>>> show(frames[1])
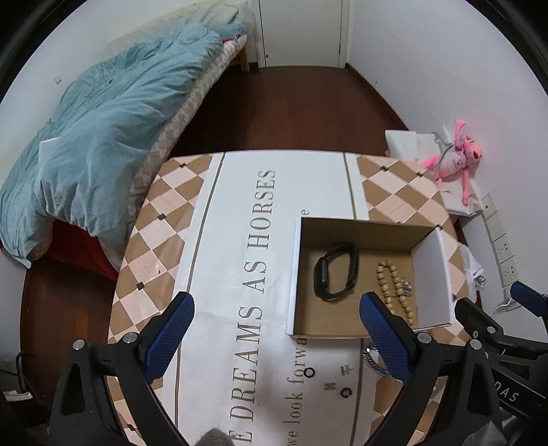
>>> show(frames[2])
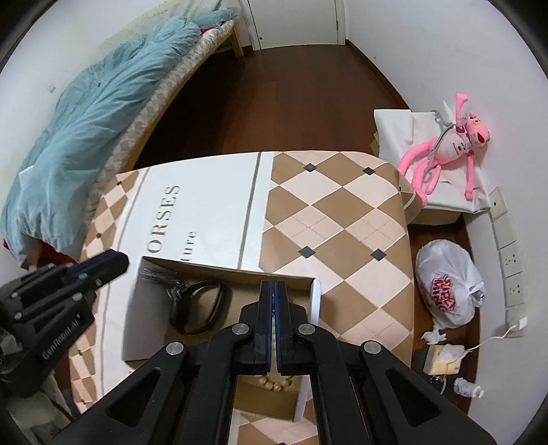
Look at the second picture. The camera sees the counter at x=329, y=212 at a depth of 25.1 centimeters.
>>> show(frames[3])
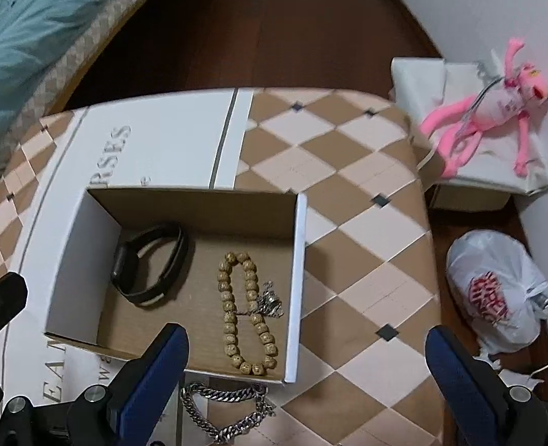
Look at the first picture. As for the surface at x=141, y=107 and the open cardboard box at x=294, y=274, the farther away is the surface at x=141, y=107.
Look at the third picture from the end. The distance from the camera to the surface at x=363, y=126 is 112.6 centimeters.
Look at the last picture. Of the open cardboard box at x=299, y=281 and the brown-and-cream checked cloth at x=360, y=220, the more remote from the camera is the brown-and-cream checked cloth.
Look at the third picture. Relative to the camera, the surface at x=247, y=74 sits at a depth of 107.8 centimeters.
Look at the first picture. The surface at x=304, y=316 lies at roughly 23.6 centimeters from the camera.
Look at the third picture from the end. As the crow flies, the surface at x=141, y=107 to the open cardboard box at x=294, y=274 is 48.8 centimeters.
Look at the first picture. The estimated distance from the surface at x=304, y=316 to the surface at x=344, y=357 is 7.4 centimeters.
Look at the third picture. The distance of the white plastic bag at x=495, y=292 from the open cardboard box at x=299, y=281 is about 50.1 centimeters.
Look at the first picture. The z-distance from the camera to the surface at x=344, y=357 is 20.9 centimeters.
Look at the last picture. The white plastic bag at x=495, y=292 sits 47.1 centimeters from the camera.
